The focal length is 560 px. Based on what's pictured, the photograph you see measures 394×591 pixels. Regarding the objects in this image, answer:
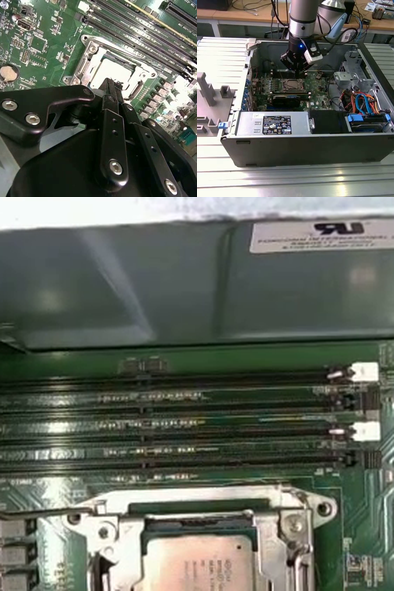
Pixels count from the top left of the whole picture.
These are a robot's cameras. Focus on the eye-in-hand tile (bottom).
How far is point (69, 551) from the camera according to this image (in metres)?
0.206

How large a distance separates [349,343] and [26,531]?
5.45 inches

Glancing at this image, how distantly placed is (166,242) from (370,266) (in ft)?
0.157

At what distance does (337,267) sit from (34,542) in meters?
0.150

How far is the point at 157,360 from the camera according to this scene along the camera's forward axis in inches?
8.25

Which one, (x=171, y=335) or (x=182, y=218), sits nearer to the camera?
(x=182, y=218)

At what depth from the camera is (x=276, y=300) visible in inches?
5.91

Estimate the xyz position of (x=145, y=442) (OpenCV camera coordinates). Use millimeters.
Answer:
(-19, 18, 207)

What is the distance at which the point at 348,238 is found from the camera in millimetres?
103

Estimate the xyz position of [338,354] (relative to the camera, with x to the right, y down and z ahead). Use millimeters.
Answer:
(53, -14, 207)

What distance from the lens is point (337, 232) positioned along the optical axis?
0.100 meters

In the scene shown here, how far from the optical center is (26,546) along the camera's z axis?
20.1cm

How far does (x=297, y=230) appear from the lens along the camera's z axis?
0.323 feet

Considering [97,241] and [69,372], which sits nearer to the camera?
[97,241]

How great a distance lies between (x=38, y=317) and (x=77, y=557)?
9.1 centimetres

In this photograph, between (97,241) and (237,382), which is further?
(237,382)

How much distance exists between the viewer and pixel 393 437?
0.678ft
